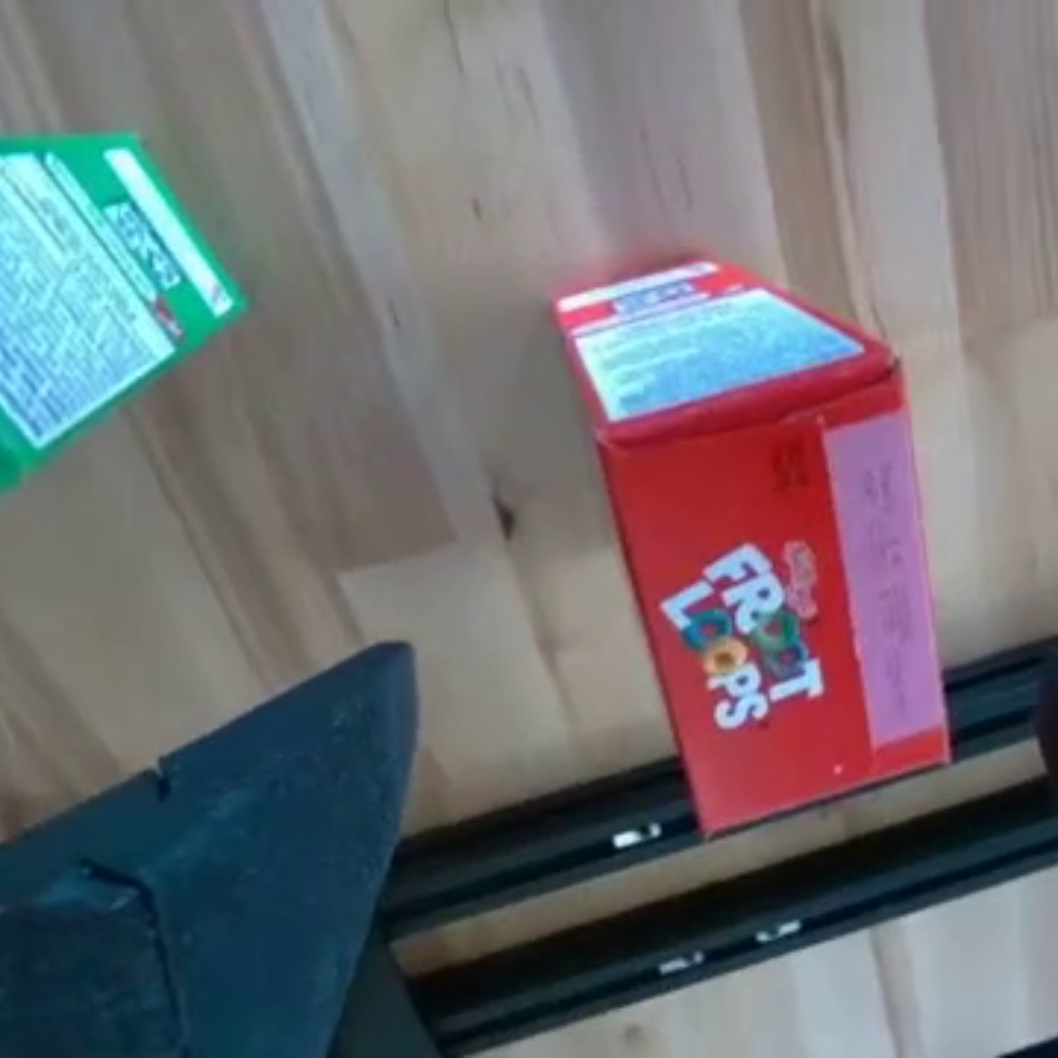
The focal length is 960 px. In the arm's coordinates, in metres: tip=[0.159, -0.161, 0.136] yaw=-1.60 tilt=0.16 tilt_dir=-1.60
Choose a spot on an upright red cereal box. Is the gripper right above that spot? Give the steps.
Upright red cereal box: at (762, 559)
Where the gripper would land: (695, 603)
Error right in the picture ≈ 0.010 m
Error up in the picture ≈ 0.006 m
Picture right, in the arm's axes = (cos(yaw), sin(yaw)) = (cos(-1.60), sin(-1.60)) = (-0.029, -1.000)
Picture up, in the arm's axes = (-sin(yaw), cos(yaw)) = (1.000, -0.029)
Move = error right × picture right + error up × picture up = 0.010 × (-0.029, -1.000) + 0.006 × (1.000, -0.029) = (0.006, -0.010) m
Target = tip + move = (0.159, -0.161) + (0.006, -0.010) = (0.165, -0.171) m
Distance to move = √(0.006² + (-0.010)²) = 0.012 m
Lined up (within 0.02 m)? 0.012 < 0.02, so yes
